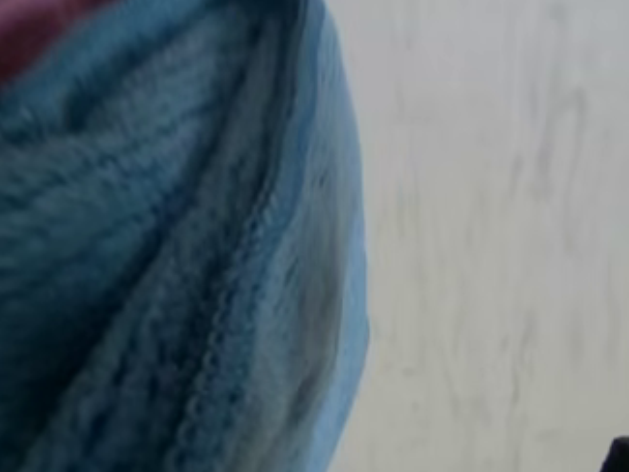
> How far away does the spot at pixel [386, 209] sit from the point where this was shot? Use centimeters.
29.1
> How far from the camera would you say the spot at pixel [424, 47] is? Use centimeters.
24.4
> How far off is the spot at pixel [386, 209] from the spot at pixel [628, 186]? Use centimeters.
10.1
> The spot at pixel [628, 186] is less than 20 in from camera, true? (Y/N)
Y
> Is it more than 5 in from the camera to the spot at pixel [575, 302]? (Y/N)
Y
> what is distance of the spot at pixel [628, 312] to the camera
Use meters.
0.294
